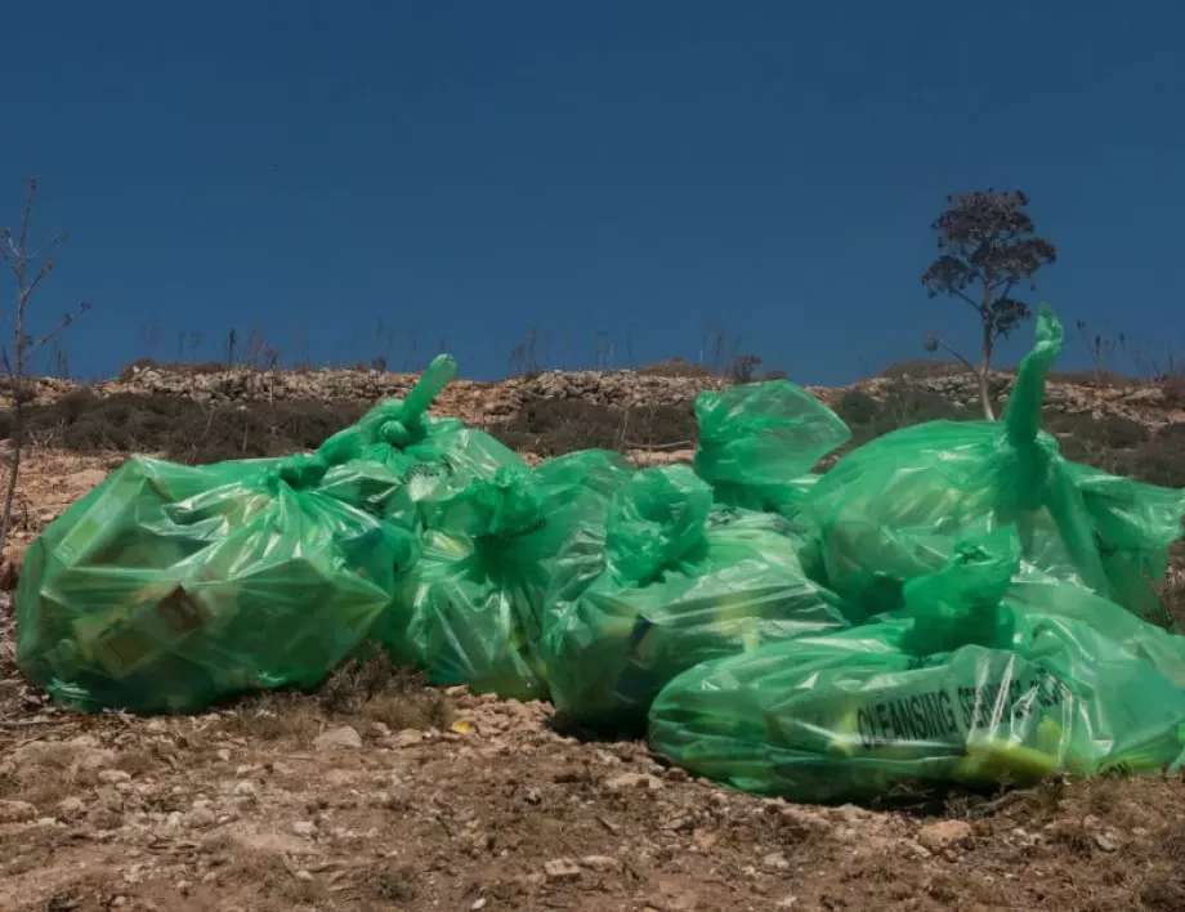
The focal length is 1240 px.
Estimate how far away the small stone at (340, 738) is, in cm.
307.8
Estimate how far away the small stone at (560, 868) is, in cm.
222.9
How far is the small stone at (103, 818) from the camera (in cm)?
251.4
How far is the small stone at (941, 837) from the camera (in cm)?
230.1
